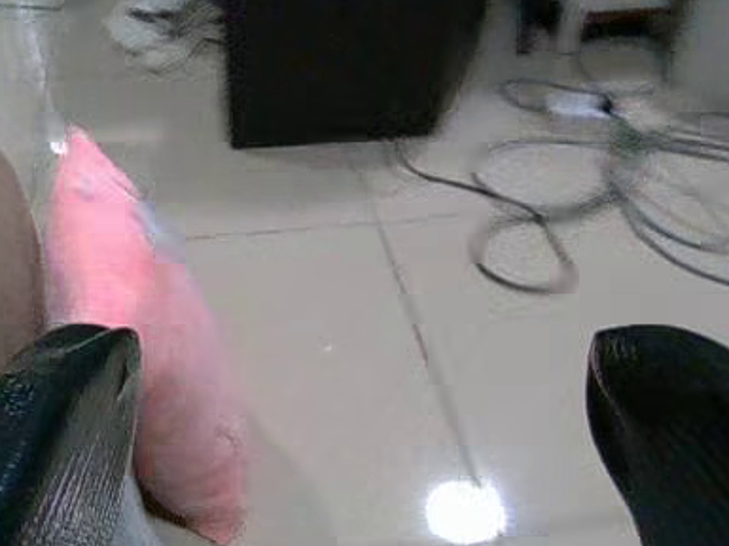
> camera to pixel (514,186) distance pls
It's about 1230 millimetres away.
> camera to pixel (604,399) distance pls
It's about 103 millimetres away.
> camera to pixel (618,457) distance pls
It's about 100 millimetres away.
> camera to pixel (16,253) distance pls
It's about 592 millimetres away.
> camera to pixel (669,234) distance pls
It's about 1166 millimetres away.
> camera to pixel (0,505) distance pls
It's about 59 millimetres away.
